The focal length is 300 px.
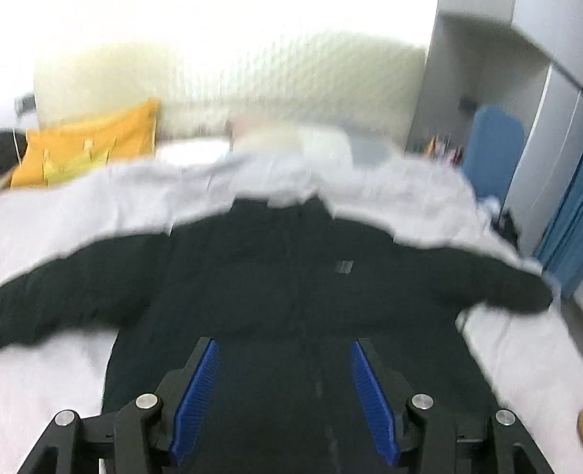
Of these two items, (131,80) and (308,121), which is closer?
(131,80)

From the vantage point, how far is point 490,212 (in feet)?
3.44

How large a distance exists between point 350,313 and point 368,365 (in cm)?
37.1

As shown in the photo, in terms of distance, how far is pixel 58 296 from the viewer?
1.186ft

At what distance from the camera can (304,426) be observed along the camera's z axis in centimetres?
28.6

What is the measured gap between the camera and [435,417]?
6.3 cm

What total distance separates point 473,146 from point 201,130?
42.85 inches

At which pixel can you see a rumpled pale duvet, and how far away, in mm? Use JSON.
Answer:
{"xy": [193, 183], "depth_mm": 709}

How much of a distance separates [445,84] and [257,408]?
1.57 meters

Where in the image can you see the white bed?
(26, 242)

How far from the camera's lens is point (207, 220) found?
22.58 inches

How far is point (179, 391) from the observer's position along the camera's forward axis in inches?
2.99

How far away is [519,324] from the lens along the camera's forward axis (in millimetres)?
508

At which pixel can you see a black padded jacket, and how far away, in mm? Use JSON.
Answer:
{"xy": [290, 280], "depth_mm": 500}

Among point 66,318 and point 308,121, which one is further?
point 308,121

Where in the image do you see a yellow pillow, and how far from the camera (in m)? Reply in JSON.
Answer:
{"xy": [93, 146], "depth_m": 0.865}

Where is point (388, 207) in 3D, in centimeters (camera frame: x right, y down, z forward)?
(27.0, -8.7, 79.7)

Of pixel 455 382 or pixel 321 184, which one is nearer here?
pixel 455 382

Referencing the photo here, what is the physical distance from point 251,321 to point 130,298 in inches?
7.54

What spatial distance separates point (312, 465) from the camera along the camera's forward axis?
24.0 cm

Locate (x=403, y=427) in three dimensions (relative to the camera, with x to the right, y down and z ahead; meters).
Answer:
(0.031, 0.050, 0.064)
